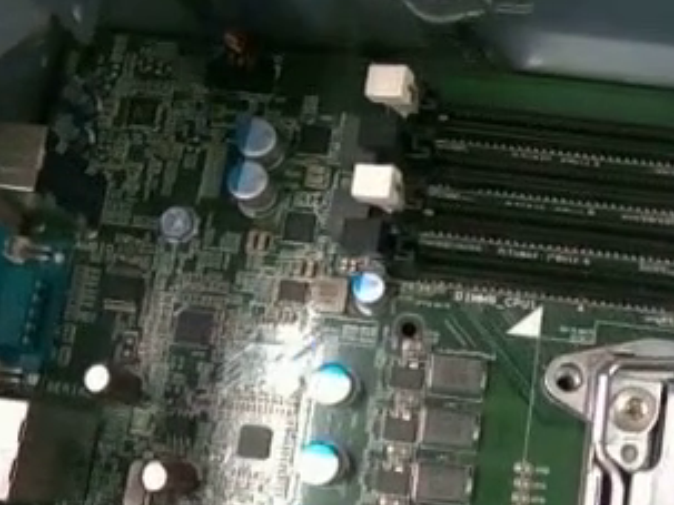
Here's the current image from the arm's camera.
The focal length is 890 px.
How far does pixel x=412, y=176 lie from the point of view of this shot?
Answer: 17.1 centimetres.
Of pixel x=323, y=390 and pixel x=174, y=121, is the latter farther from the camera?
Answer: Yes.
Is pixel x=308, y=294 in excess of 8.4 centimetres from the lens?
Answer: Yes.
Find the real distance, not the image one, between pixel x=245, y=423 and pixel x=563, y=165.
Answer: 8.1 centimetres.
what is distance of pixel x=245, y=423 to the camera
Answer: 17.5 centimetres.
How far does pixel x=303, y=481 lie from the point of view of this shot?
Answer: 17.0 centimetres.
Please compute the straight-line distance between pixel x=303, y=481 and pixel x=412, y=176.
Answer: 6.2 centimetres.
